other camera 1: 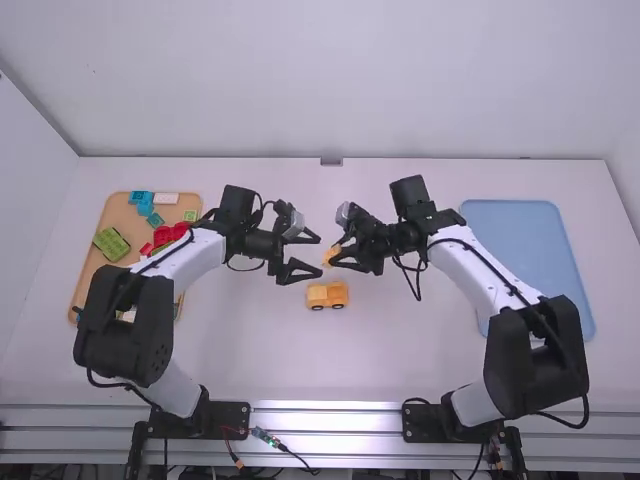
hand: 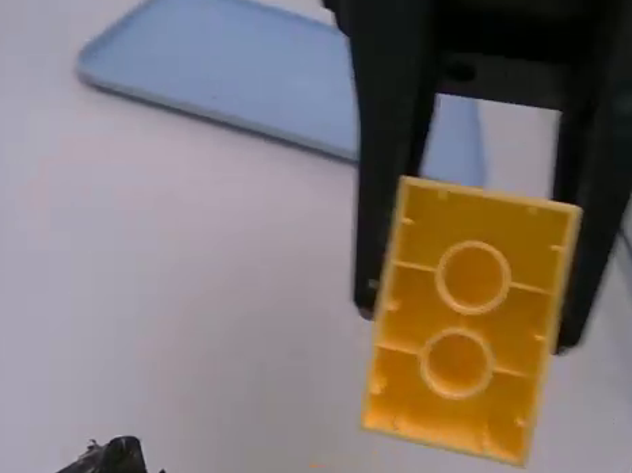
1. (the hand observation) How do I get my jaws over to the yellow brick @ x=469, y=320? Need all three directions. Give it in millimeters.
The end effector reaches the yellow brick @ x=469, y=320 with its fingertips after moving 15 millimetres right, 23 millimetres up and 14 millimetres forward.
